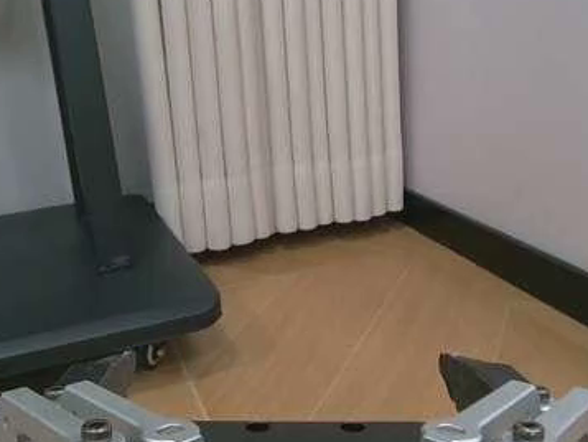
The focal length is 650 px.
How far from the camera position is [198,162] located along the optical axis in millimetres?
879

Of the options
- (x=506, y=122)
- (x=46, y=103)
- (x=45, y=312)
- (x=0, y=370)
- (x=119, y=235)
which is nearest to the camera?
(x=0, y=370)

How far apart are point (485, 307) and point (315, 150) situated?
32.7 centimetres

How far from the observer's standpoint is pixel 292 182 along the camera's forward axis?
94.6cm

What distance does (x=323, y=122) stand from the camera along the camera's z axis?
3.077ft

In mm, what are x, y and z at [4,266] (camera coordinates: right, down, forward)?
(-340, 53, 735)

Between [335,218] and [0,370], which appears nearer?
[0,370]

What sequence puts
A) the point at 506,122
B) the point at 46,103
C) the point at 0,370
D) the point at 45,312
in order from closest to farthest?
1. the point at 0,370
2. the point at 45,312
3. the point at 506,122
4. the point at 46,103

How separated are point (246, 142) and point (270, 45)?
0.450 ft

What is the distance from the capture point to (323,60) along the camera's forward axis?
911 mm

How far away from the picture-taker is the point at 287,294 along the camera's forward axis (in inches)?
33.05

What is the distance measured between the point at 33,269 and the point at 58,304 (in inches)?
4.35

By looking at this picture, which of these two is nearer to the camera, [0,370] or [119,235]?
[0,370]

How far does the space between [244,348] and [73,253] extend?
24.0cm

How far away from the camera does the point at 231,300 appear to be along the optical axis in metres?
0.826

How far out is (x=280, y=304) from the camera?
2.671ft

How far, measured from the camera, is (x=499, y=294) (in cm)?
81.9

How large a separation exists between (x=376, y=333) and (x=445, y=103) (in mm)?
364

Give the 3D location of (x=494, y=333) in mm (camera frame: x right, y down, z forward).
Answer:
(221, 125, 726)

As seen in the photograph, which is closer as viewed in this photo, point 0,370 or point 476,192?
point 0,370

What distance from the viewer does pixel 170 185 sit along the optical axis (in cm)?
87.6

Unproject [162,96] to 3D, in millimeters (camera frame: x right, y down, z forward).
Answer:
(-176, -165, 845)

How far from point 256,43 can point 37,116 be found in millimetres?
344
